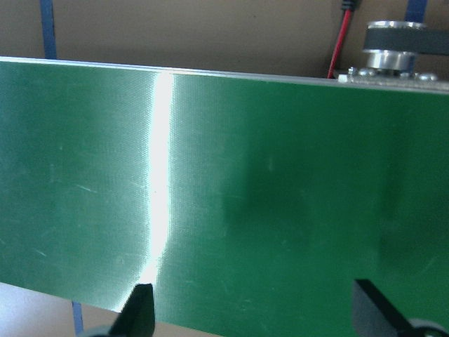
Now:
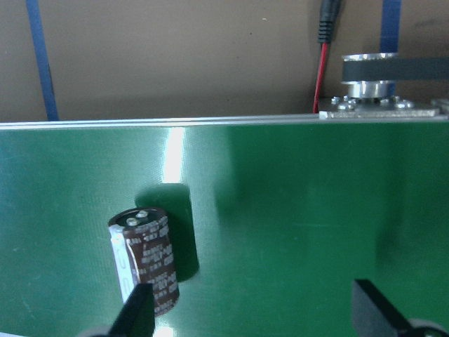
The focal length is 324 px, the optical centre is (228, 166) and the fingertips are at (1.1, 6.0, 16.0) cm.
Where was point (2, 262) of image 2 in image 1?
out of view
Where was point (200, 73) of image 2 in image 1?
[213, 29]
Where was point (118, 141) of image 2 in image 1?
[120, 85]
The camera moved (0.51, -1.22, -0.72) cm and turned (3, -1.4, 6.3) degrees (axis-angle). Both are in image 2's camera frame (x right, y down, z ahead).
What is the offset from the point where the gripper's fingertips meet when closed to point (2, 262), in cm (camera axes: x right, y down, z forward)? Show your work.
Match in image 1: out of view, so can't triangulate
Depth ~ 21.7 cm
Right of the camera ~ -15.3 cm
Down from the camera ~ 6.5 cm
Offset = (right, down, depth) - fingertips = (-15.3, 6.5, 21.7) - (1.1, 6.0, 16.0) = (-16.4, 0.5, 5.7) cm
Between the fingers? no
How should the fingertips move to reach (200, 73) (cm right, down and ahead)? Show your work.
Match in image 1: (213, 29)
Lens distortion: small
Without the rotation = (213, 29) rotated by (-3, 1.4, -6.3) degrees = (207, 51)
Disparity in y = 51 - 73 = -22 px
Pixels from centre = 51 - 166 = -115 px
Depth = (focal length * move down - pixels from centre * move ahead) / disparity = (324 * (-1.22) - (-115) * (-0.72)) / (-22) = (-395.28 - 82.8) / (-22) = -478.08 / (-22) = 21.7 cm
Right of the camera = (x - centre x) * depth / focal length = (200 - 228) * 21.7 / 324 = -1.9 cm
Down from the camera = (y - centre y) * depth / focal length = (73 - 166) * 21.7 / 324 = -6.2 cm
Offset = (right, down, depth) - fingertips = (-1.9, -6.2, 21.7) - (1.1, 6.0, 16.0) = (-3.0, -12.2, 5.7) cm
Between the fingers? no
